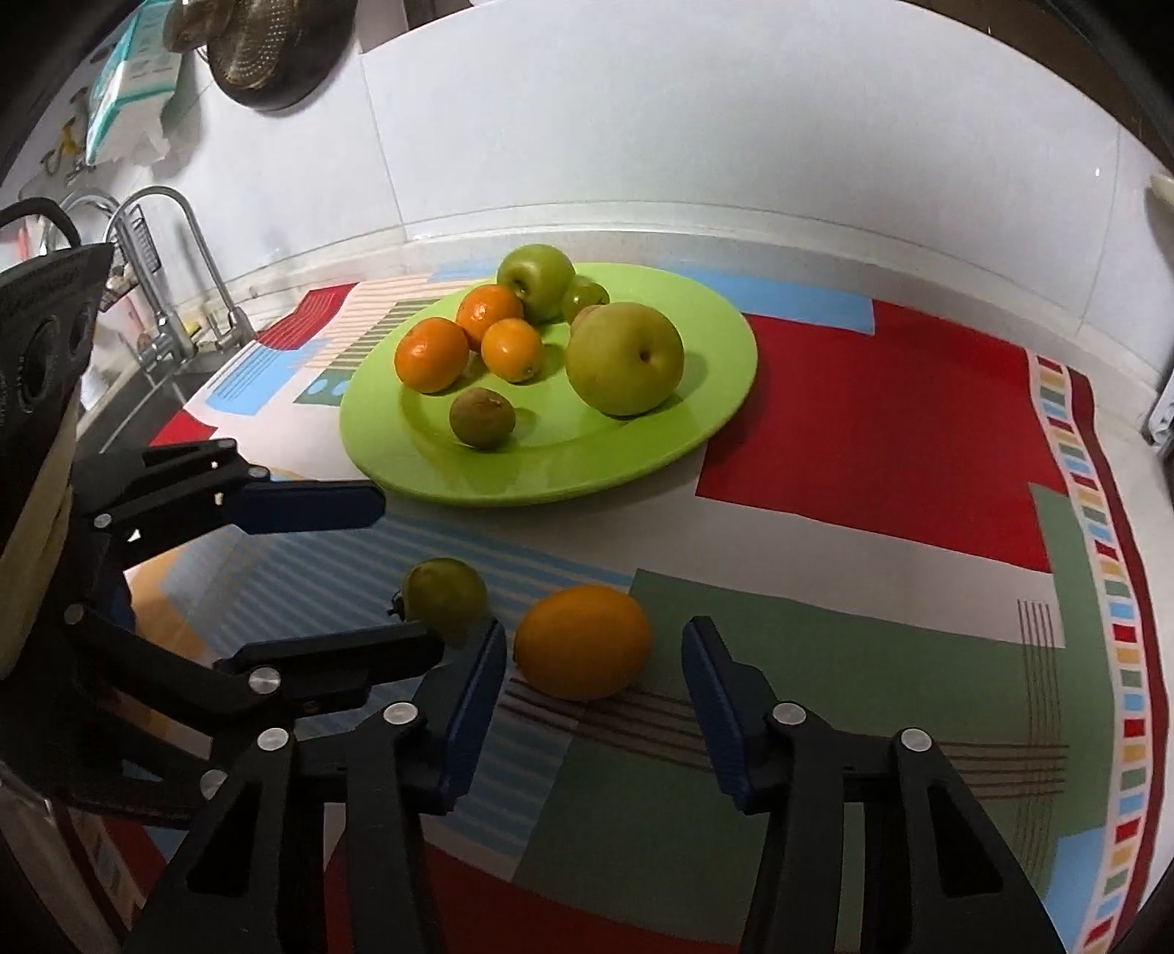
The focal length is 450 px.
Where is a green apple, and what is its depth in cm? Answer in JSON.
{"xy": [625, 352], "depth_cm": 16.5}
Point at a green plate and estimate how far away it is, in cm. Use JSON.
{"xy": [564, 452], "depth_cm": 17.7}
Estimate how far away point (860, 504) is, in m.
0.158
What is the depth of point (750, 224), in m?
0.250
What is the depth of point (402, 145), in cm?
26.6
